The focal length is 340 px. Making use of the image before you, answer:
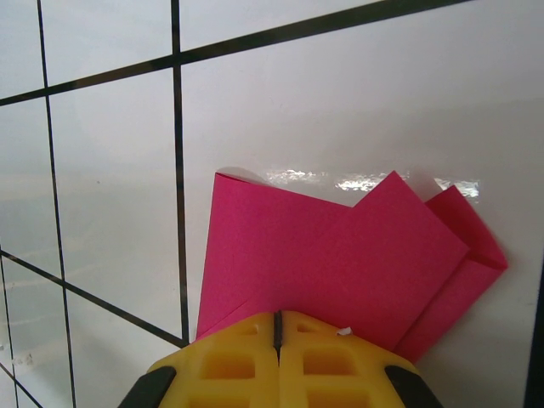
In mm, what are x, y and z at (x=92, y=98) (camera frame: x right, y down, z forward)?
(-76, -46, 140)

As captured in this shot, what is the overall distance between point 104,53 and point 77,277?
0.355 feet

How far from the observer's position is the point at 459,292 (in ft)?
0.21

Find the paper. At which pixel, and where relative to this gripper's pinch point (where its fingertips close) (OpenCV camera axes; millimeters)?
(340,256), offset (14, -23, -16)

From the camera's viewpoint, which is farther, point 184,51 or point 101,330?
point 101,330

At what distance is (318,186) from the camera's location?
8.3 cm

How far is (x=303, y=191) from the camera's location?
0.282 feet

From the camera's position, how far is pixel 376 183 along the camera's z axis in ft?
0.24

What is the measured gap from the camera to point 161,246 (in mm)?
124

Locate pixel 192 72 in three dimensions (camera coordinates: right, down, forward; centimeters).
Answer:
(-2.5, -4.2, 10.4)

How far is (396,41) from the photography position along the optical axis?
69mm

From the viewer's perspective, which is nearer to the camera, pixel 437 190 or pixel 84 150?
pixel 437 190

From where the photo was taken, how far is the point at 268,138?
0.297ft

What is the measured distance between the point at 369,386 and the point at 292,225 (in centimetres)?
4.0

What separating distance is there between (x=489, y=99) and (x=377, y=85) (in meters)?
0.02

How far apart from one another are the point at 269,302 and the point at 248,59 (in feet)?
0.22

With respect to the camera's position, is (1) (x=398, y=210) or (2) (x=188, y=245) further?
(2) (x=188, y=245)

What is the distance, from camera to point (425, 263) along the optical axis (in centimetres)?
6.6
